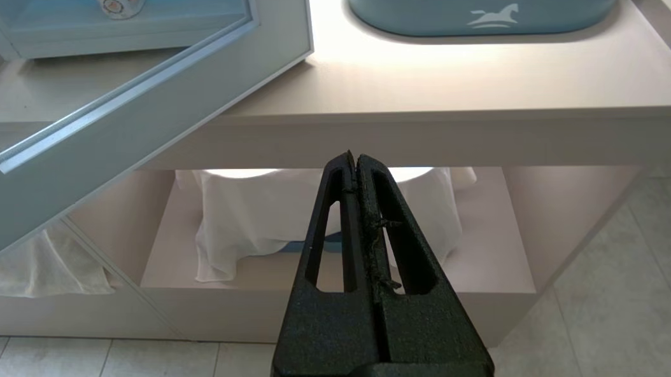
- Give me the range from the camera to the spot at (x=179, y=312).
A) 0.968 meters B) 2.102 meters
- A
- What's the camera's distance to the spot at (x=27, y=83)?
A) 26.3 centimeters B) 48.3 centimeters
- B
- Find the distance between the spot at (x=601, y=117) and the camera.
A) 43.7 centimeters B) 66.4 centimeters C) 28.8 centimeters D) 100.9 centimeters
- A
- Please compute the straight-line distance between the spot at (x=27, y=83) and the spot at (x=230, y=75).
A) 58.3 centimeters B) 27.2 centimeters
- B
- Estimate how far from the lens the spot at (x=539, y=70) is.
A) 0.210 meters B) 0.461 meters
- B
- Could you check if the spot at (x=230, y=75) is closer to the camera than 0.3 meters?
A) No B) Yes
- A
